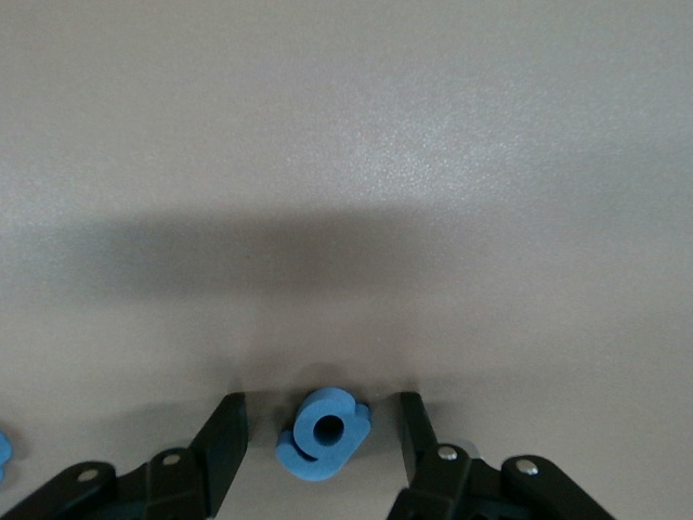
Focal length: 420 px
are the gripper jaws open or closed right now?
Open
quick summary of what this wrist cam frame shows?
Two black gripper fingers sit either side of a blue piece with a round hole on a plain light grey surface, with part of another blue piece at the left edge.
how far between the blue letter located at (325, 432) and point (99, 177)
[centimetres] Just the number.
11.8
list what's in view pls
Two black gripper fingers, a blue piece with a hole, part of another blue piece, a light grey surface
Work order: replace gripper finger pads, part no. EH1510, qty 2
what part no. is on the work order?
The part number is EH1510.
